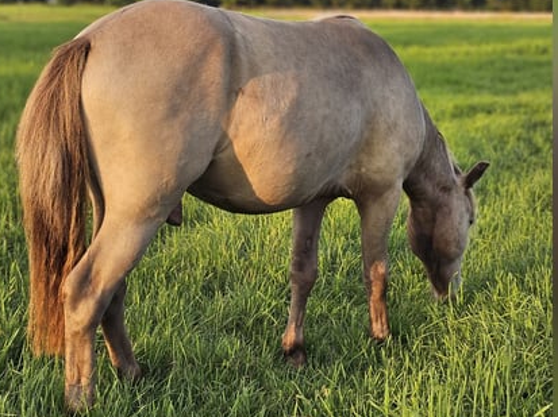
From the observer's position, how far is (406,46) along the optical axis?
2850cm

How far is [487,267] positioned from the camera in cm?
597

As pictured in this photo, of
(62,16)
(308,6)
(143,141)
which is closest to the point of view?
(143,141)

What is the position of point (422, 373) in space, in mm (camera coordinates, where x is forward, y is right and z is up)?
(3723, 710, -817)

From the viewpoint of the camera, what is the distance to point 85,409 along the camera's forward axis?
140 inches

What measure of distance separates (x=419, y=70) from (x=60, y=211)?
722 inches

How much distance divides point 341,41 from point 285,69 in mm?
690

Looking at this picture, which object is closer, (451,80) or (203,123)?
(203,123)

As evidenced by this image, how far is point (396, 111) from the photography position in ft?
15.0

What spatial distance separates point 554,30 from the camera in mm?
687

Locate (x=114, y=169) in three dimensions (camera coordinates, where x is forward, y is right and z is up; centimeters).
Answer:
(353, -79, 19)

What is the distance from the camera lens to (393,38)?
108 feet

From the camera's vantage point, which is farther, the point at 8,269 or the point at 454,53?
the point at 454,53

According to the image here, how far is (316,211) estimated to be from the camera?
16.2 ft

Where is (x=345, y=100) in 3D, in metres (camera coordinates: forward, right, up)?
(4.18, 0.37, 0.61)

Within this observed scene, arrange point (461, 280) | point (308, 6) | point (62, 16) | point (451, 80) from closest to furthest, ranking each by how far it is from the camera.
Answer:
point (461, 280)
point (451, 80)
point (62, 16)
point (308, 6)

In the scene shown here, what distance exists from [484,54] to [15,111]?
1698cm

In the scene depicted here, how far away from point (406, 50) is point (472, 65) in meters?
4.97

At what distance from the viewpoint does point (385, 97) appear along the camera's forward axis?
4523mm

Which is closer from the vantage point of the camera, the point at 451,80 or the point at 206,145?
the point at 206,145

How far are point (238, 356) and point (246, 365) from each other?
9 cm

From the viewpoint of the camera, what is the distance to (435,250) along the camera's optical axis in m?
5.34

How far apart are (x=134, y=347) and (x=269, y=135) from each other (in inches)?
62.9
